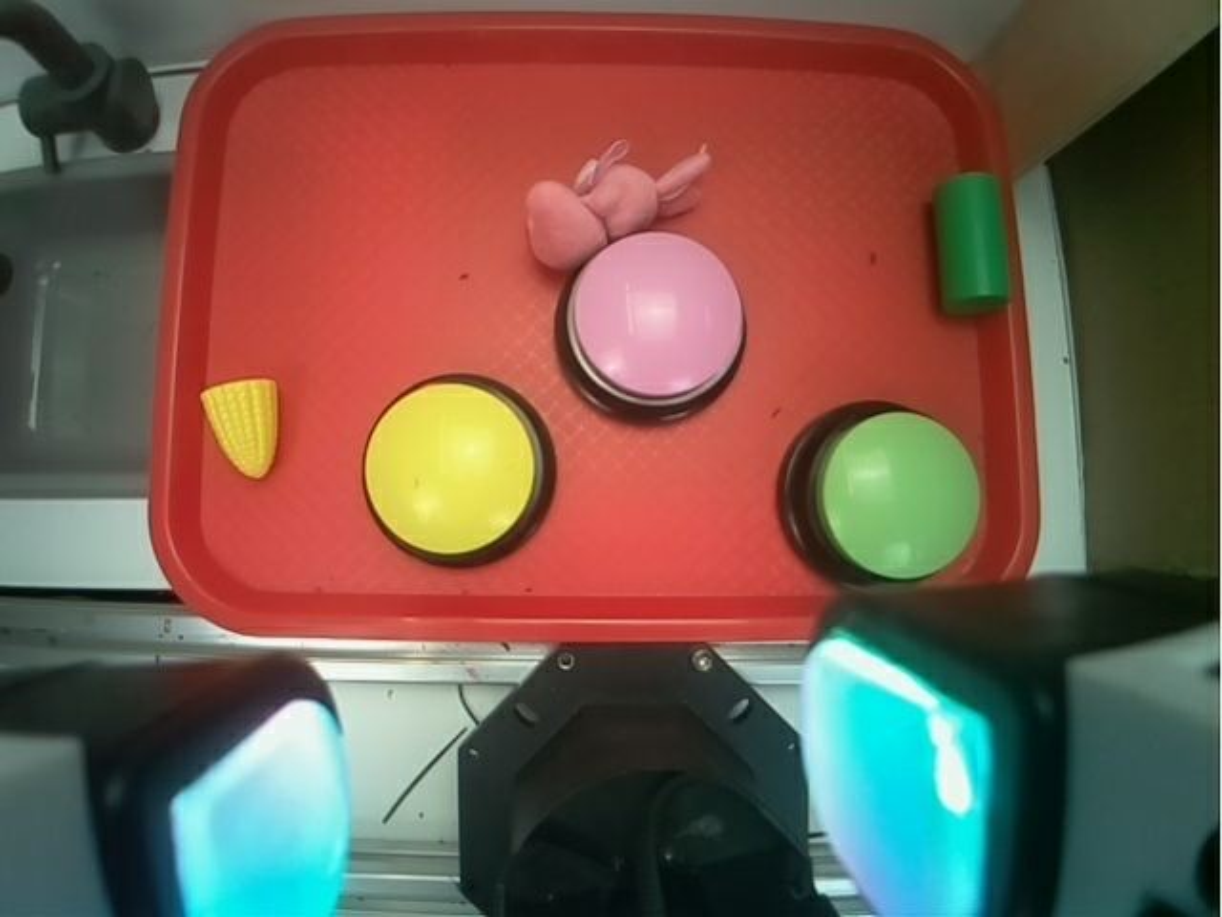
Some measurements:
To keep the green cylinder at (x=969, y=243) in the shot while discarding one half, left or right, which half goes?
left

Rotate the picture so its right edge becomes the top. Is the pink plush at (x=608, y=201) now above or below the green button at (x=894, y=490)?
below

Suppose you set the pink button at (x=655, y=319) and the yellow corn at (x=241, y=423) one over the other. Which one could be fully concealed beneath the other, the yellow corn at (x=241, y=423) or the pink button at (x=655, y=319)?
the yellow corn

Would it be wrong to say the part of the red tray at (x=344, y=153) is in the left half of the picture?
no

If a crop box centered on the pink plush at (x=608, y=201) were slid until it was centered on the green cylinder at (x=969, y=243), would it slide left or right?
right

